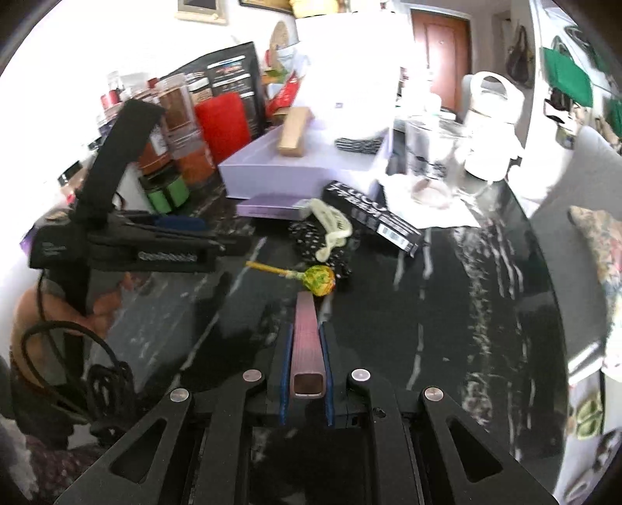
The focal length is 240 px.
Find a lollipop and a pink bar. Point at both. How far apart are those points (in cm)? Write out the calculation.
Lollipop: at (318, 279), depth ≈ 19.7 cm
Pink bar: at (307, 376), depth ≈ 8.2 cm
Difference across the image ≈ 3.1 cm
Depth difference = 19.7 - 8.2 = 11.5 cm
Total distance = √(difference across the image² + depth difference²) = √(3.1² + 11.5²) = 11.9 cm
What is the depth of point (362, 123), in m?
0.383
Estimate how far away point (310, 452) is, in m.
0.126
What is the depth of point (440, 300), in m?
0.190
